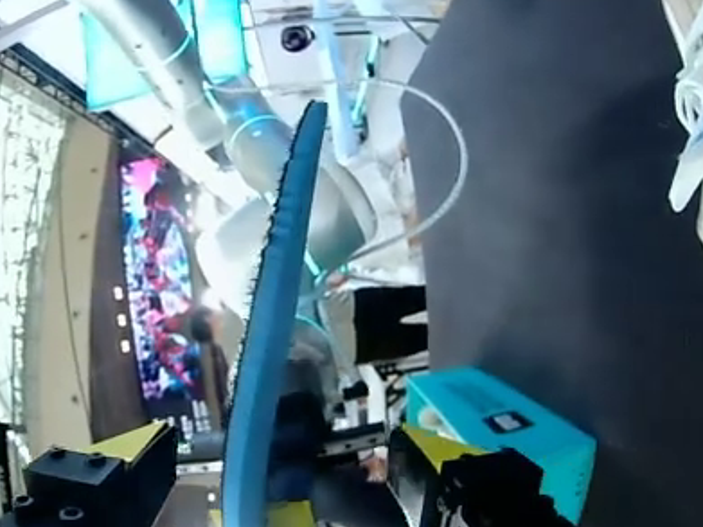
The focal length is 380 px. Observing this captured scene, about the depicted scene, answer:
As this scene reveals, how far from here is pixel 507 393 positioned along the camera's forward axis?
0.514 m

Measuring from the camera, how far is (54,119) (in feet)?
13.735

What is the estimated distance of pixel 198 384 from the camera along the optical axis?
20.254 ft

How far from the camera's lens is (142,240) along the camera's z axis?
5862 millimetres

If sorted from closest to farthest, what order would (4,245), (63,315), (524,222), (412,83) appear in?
(524,222), (412,83), (4,245), (63,315)

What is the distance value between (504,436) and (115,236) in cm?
681.5

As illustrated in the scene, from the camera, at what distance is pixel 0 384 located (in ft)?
11.142

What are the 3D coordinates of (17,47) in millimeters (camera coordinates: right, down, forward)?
(-3558, -2580, 2486)

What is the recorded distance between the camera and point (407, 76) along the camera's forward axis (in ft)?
9.668

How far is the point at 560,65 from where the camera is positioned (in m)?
0.337

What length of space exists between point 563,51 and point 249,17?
365.4 centimetres

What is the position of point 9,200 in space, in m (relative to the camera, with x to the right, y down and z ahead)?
(-4.593, -0.973, 3.599)

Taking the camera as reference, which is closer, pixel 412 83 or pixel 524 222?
pixel 524 222

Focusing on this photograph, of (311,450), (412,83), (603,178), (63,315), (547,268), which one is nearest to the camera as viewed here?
(311,450)

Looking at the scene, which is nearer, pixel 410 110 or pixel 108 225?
pixel 410 110

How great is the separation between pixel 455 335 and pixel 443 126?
42.6 centimetres

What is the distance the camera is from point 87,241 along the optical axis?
492.5cm

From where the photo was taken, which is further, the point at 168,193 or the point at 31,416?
the point at 168,193

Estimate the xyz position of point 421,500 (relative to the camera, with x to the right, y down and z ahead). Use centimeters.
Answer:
(2.0, 5.9, 8.2)

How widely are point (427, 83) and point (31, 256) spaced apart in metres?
5.809

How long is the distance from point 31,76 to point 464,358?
5632mm

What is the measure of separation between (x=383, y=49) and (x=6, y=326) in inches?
235.31

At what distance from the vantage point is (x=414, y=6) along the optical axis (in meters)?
1.672
